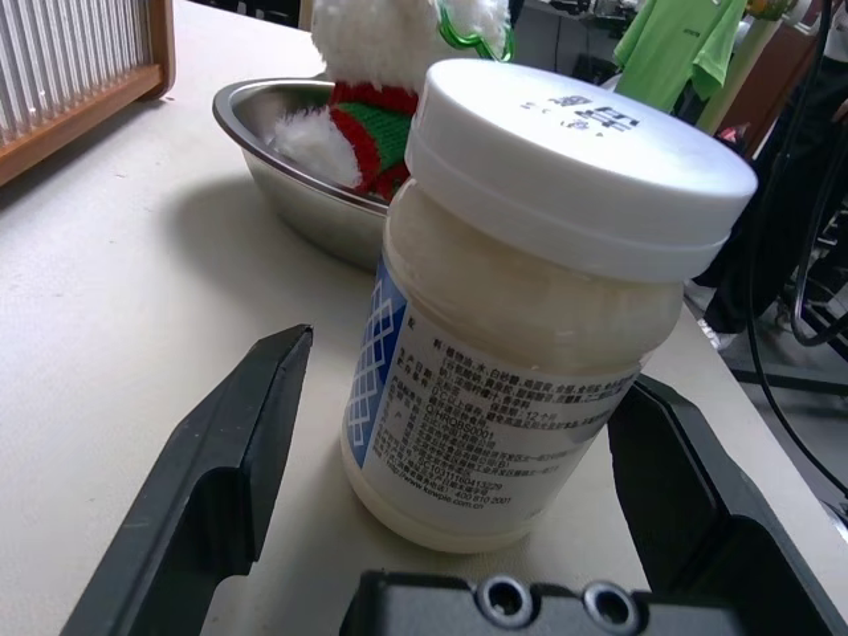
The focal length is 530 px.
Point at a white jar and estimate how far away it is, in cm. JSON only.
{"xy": [558, 208], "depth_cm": 6.9}
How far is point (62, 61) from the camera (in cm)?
22.2
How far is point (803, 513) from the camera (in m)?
0.17
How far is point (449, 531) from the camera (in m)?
0.11
